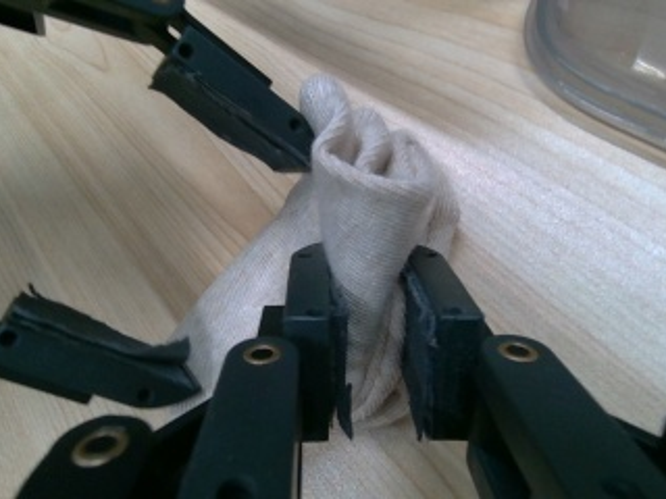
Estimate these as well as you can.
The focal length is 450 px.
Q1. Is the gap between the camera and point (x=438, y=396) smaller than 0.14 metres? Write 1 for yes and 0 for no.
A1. 1

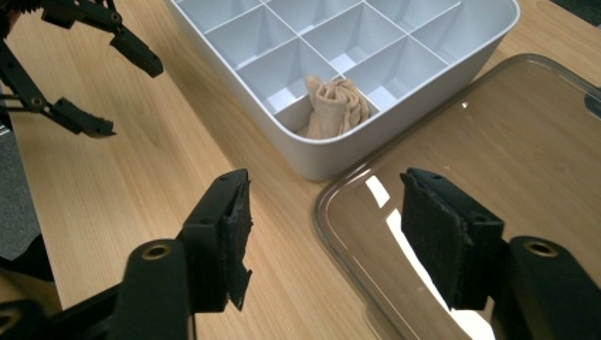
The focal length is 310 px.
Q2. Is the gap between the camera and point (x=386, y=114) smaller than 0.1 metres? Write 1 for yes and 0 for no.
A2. 0

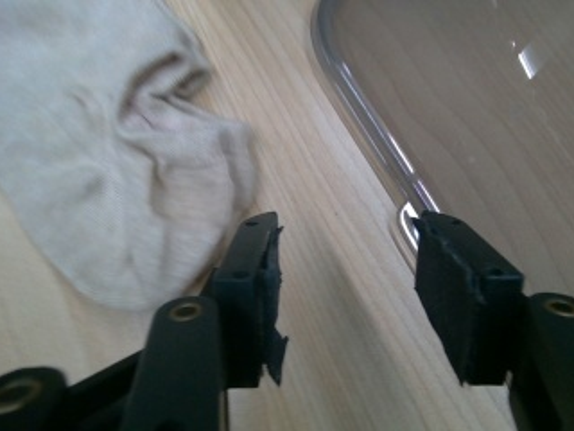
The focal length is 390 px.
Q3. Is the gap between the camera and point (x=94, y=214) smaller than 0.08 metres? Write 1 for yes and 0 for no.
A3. 0

